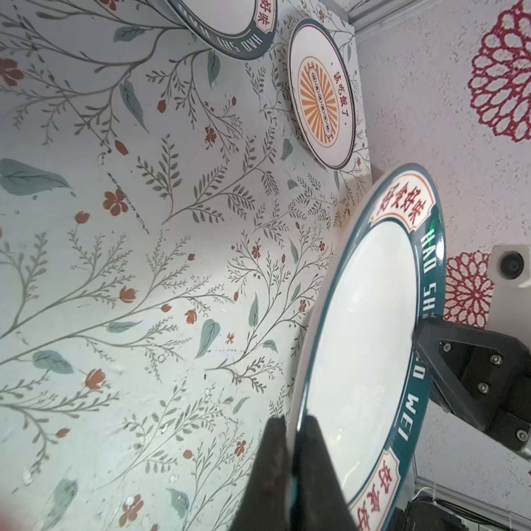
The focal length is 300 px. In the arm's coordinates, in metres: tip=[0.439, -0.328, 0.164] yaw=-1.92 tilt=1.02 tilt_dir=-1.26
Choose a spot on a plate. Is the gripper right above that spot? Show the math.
Plate: at (362, 377)
Spot straight below the gripper: (88, 362)
Offset right in the picture ≈ 0.070 m
Offset up in the picture ≈ 0.001 m
Picture right, in the arm's axes = (cos(yaw), sin(yaw)) = (cos(-1.92), sin(-1.92)) = (-0.342, -0.940)
Picture up, in the arm's axes = (-sin(yaw), cos(yaw)) = (0.940, -0.342)
Move = offset right × picture right + offset up × picture up = 0.070 × (-0.342, -0.940) + 0.001 × (0.940, -0.342) = (-0.023, -0.066) m
Target = tip + move = (0.439, -0.328) + (-0.023, -0.066) = (0.416, -0.394) m
Distance to move = √((-0.023)² + (-0.066)²) = 0.070 m
Lined up (within 0.02 m)? 0.070 ≥ 0.02, so no
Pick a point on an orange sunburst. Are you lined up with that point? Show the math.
Orange sunburst: at (317, 96)
Spot straight below the gripper: (88, 362)
Offset right in the picture ≈ 0.265 m
Offset up in the picture ≈ 0.299 m
Picture right, in the arm's axes = (cos(yaw), sin(yaw)) = (cos(-1.92), sin(-1.92)) = (-0.342, -0.940)
Picture up, in the arm's axes = (-sin(yaw), cos(yaw)) = (0.940, -0.342)
Move = offset right × picture right + offset up × picture up = 0.265 × (-0.342, -0.940) + 0.299 × (0.940, -0.342) = (0.190, -0.351) m
Target = tip + move = (0.439, -0.328) + (0.190, -0.351) = (0.629, -0.679) m
Distance to move = √(0.190² + (-0.351)²) = 0.399 m
Lined up (within 0.02 m)? 0.399 ≥ 0.02, so no
